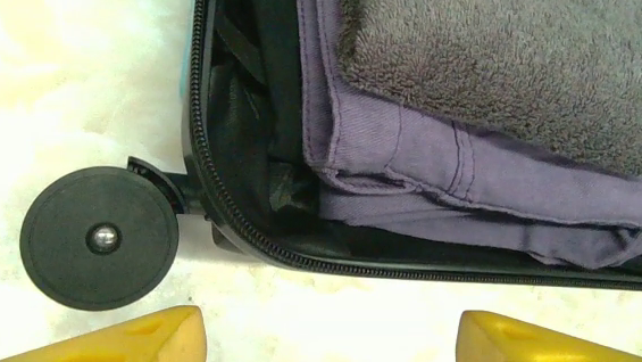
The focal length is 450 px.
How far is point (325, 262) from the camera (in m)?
0.153
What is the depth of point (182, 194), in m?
0.198
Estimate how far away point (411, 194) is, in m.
0.230
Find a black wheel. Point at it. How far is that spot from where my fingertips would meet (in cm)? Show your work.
Where the fingertips would meet: at (331, 331), depth ≈ 9.4 cm
Black wheel: at (99, 238), depth ≈ 17.6 cm
Forward = object depth - fingertip depth = 17.6 - 9.4 = 8.2 cm
Right of the fingertips ≈ -9.1 cm
Down from the fingertips ≈ -0.6 cm
Straight-line distance = sqrt(forward^2 + right^2 + down^2) = sqrt(8.2^2 + (-9.1)^2 + (-0.6)^2) = 12.3 cm
